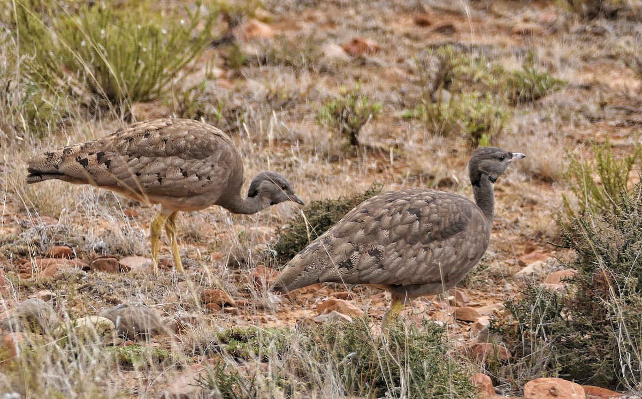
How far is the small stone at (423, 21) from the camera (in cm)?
2773.4
